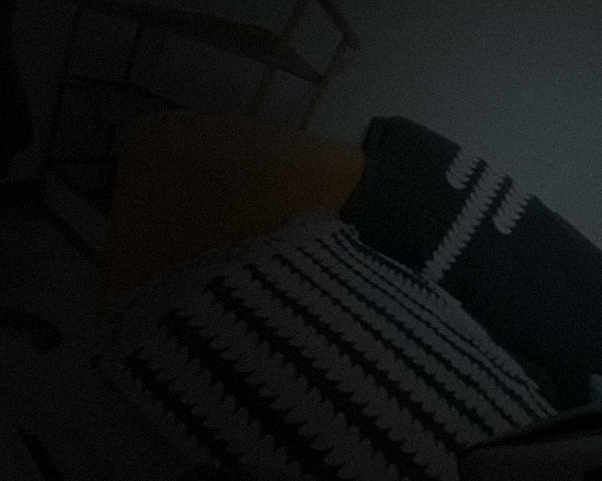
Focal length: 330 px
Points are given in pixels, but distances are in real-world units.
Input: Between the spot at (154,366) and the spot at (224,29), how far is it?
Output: 24.2 inches
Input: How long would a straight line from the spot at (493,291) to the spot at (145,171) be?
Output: 28.4 inches
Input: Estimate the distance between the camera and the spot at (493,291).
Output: 28.0 inches
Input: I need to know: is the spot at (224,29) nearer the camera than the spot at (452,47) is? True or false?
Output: true
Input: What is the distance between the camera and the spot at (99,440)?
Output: 18.2 inches
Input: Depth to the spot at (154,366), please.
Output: 12.3 inches
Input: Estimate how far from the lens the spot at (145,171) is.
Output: 11.8 inches
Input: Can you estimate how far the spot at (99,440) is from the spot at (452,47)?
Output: 44.7 inches
